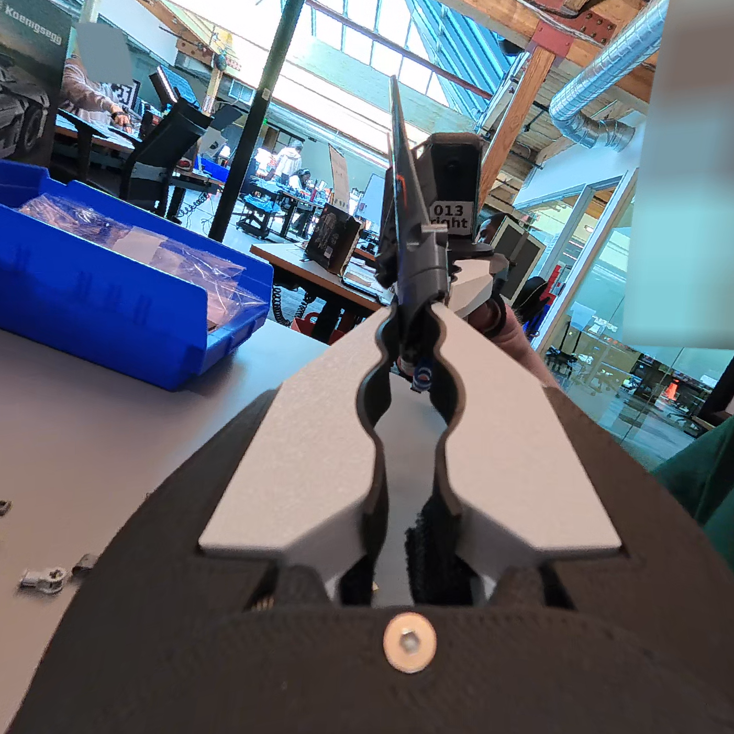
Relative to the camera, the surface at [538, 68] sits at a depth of 3.428 m.
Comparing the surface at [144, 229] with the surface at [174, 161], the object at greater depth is the surface at [174, 161].
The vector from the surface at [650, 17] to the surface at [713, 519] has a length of 3.162 m.
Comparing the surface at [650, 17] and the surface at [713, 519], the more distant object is the surface at [650, 17].
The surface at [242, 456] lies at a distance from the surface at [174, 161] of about 2.762 m.
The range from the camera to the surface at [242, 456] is 0.082 m.
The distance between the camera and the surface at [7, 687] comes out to 0.177 m.
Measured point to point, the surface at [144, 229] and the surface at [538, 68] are 4.192 m apart.
